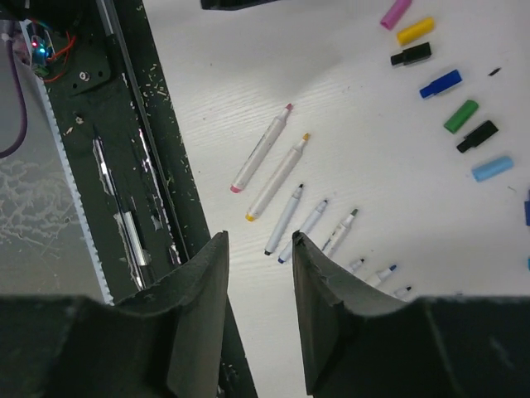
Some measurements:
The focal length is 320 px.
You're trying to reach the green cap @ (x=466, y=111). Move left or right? right
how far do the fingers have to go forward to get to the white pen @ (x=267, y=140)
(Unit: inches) about 7.2 in
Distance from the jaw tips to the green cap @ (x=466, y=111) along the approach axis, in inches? about 6.4 in
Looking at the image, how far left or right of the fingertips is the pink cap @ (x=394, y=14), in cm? right: 12.3 cm
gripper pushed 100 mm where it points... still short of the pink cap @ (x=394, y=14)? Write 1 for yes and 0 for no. 1
